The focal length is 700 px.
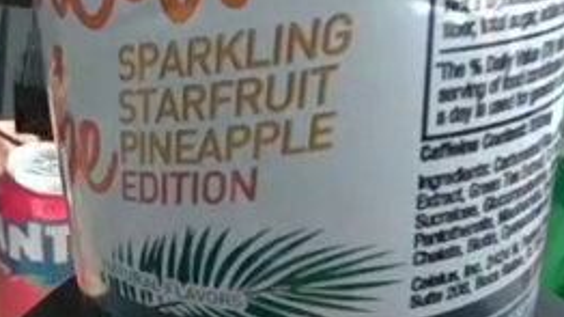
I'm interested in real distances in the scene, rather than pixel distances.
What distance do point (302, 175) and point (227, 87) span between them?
1.0 cm

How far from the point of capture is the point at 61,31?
6.8 cm

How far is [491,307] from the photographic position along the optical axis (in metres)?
0.072

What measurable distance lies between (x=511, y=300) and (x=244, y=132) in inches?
1.39

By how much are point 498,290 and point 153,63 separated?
0.136 ft

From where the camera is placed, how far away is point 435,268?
0.067 m

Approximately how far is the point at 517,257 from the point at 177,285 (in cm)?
3.5

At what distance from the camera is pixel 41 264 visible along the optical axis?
0.397 m

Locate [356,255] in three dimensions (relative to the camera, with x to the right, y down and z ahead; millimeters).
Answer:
(7, 9, 64)

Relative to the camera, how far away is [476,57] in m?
0.063

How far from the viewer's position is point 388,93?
0.201 feet

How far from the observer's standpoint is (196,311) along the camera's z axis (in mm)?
67

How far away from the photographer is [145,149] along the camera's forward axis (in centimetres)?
6.5

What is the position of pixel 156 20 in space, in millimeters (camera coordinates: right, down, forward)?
(-11, -12, 61)

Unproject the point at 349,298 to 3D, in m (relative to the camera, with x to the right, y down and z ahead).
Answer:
(0.006, 0.013, 0.065)

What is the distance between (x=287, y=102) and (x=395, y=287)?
0.020 m

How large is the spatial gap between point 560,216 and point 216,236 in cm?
26.7

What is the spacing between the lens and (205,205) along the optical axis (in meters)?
0.064
